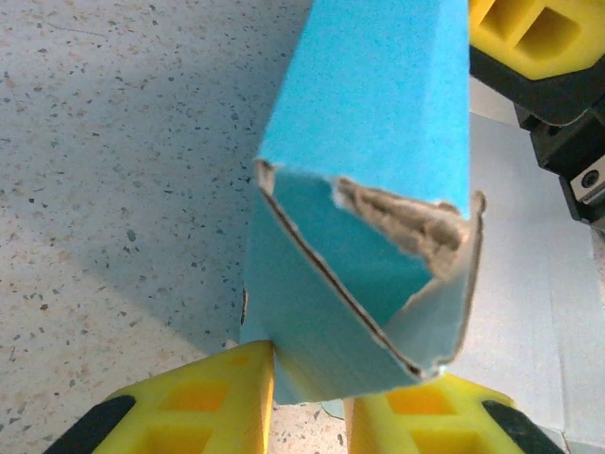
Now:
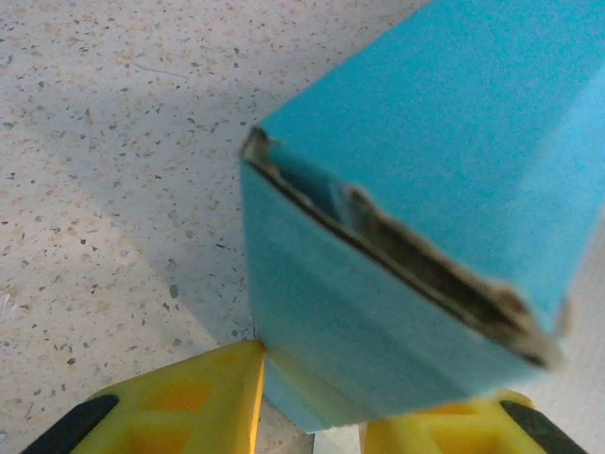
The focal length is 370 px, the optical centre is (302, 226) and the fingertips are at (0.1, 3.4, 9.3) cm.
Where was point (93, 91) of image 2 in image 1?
[7, 53]
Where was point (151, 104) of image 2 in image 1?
[74, 64]
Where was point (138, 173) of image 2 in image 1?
[74, 132]
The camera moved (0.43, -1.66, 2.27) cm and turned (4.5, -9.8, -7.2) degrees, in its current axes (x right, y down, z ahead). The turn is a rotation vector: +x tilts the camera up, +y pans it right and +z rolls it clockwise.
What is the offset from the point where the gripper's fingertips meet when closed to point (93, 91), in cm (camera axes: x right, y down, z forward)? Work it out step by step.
In image 1: (7, 53)
Lens distortion: small
Without the rotation = (7, 53) rotated by (-4.5, 9.8, 7.2) degrees = (124, 76)
Parallax in x = 124 - 93 = 31 px
Pixels from centre = 124 - 302 = -178 px
Depth = (focal length · move right - pixels from centre · move ahead) / parallax = (370 · 0.43 - (-178) · 2.27) / 31 = (159.1 - (-404.06)) / 31 = 563.16 / 31 = 18.2 cm
Right of the camera ≈ -10.5 cm
Down from the camera ≈ -6.7 cm
Offset = (right, down, depth) - fingertips = (-10.5, -6.7, 18.2) - (0.1, 3.4, 9.3) = (-10.6, -10.1, 8.9) cm
Between the fingers? no
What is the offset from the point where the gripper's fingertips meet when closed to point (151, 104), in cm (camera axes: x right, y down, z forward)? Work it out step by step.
In image 1: (74, 64)
Lens distortion: small
Without the rotation = (74, 64) rotated by (-4.5, 9.8, 7.2) degrees = (176, 88)
Parallax in x = 176 - 151 = 25 px
Pixels from centre = 176 - 302 = -126 px
Depth = (focal length · move right - pixels from centre · move ahead) / parallax = (370 · 0.43 - (-126) · 2.27) / 25 = (159.1 - (-286.02)) / 25 = 445.12 / 25 = 17.8 cm
Right of the camera = (x - centre x) · depth / focal length = (151 - 302) · 17.8 / 370 = -7.3 cm
Down from the camera = (y - centre y) · depth / focal length = (104 - 226) · 17.8 / 370 = -5.9 cm
Offset = (right, down, depth) - fingertips = (-7.3, -5.9, 17.8) - (0.1, 3.4, 9.3) = (-7.4, -9.3, 8.5) cm
Between the fingers? no
